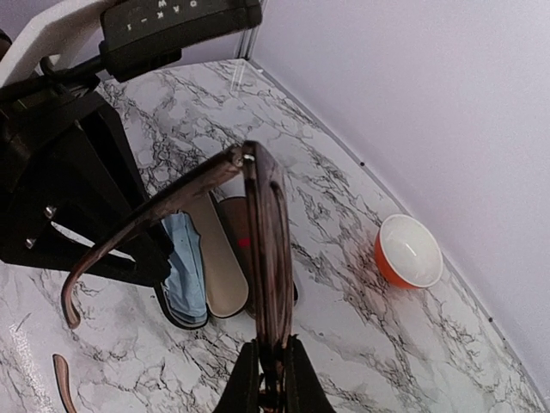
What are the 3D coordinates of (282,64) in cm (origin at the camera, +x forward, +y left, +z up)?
(66.3, -3.4, 33.6)

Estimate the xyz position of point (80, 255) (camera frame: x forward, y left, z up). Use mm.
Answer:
(111, 83, -22)

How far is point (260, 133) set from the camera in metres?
0.522

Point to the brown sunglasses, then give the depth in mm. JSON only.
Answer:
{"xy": [267, 257], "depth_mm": 72}

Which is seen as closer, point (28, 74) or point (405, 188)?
point (28, 74)

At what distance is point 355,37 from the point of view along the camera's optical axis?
1.610ft

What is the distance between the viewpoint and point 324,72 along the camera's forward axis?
58.0cm

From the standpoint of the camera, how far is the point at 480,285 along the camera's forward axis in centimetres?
44.4

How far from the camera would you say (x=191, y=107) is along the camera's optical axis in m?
0.515

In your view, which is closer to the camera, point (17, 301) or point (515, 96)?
point (17, 301)

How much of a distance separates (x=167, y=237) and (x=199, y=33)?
0.099 meters

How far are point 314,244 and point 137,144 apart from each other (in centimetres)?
30.8

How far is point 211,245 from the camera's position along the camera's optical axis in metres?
0.332

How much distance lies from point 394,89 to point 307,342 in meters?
0.440

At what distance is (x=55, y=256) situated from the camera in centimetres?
10.2

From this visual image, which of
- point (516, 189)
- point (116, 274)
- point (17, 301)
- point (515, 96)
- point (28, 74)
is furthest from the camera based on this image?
point (516, 189)

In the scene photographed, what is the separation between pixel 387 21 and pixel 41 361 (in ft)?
2.280

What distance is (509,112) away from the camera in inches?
12.92
